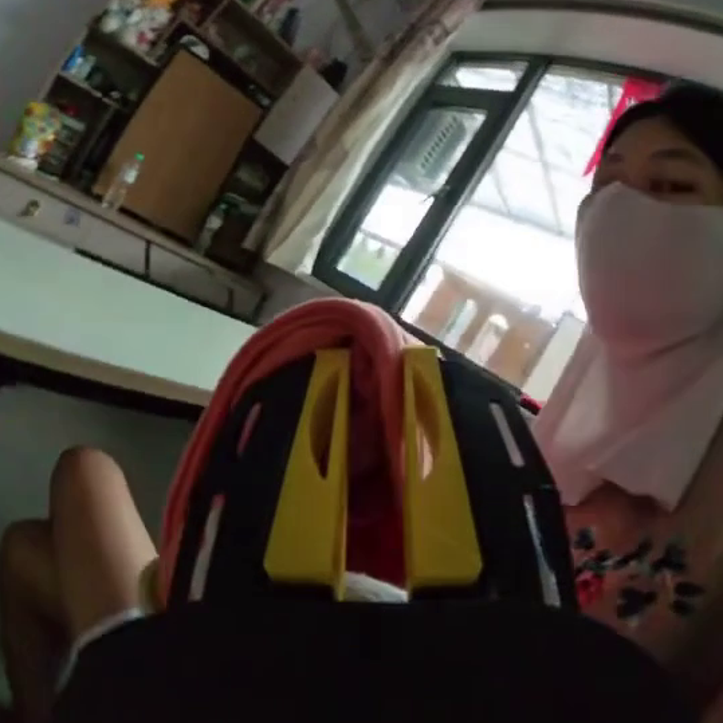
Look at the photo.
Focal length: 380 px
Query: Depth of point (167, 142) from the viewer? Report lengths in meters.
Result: 1.330 m.
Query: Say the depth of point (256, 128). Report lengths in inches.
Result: 62.5 in.
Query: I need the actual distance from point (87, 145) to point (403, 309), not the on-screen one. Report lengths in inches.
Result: 64.0 in.
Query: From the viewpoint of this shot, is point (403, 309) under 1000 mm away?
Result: No.
